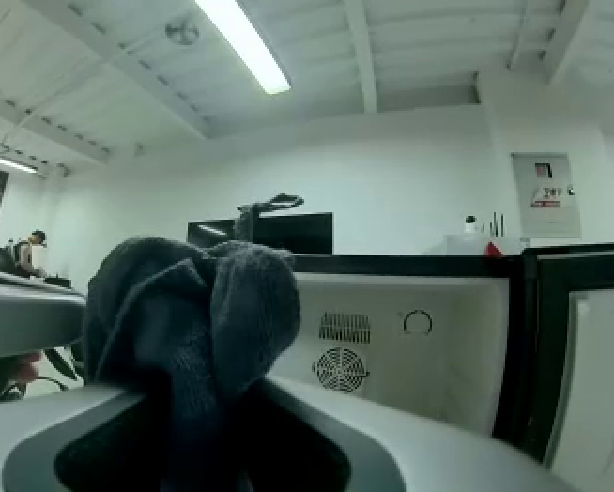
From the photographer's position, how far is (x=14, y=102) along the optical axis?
1.836 metres

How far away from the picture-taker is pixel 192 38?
4.356 feet

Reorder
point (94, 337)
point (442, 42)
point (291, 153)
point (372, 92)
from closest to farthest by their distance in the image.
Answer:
point (94, 337), point (442, 42), point (372, 92), point (291, 153)

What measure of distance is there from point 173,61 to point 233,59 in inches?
20.24

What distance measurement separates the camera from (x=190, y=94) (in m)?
2.398

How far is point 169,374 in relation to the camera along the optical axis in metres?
0.077

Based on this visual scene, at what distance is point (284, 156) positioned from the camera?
2.680 metres

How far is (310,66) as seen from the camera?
2120mm

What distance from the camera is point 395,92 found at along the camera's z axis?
2.473 metres

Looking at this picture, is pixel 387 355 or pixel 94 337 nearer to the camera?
pixel 94 337

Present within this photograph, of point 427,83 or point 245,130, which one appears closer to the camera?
point 427,83

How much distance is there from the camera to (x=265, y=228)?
82.95 inches

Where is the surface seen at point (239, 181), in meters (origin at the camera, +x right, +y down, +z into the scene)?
(-0.654, -0.654, 2.754)

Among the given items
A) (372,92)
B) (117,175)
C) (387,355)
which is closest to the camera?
(387,355)

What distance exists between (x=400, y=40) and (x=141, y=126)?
9.178 feet

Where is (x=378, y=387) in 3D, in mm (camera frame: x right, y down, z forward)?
(131, 238, 480)

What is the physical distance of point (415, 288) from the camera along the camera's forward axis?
1.022 ft

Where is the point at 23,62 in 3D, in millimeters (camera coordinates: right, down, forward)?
(-2396, -1725, 1412)

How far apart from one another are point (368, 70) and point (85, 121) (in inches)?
122.92

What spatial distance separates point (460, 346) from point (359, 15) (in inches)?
73.51

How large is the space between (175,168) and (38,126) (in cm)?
189.7

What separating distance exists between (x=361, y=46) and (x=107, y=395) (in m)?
2.223

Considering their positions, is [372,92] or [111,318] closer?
[111,318]
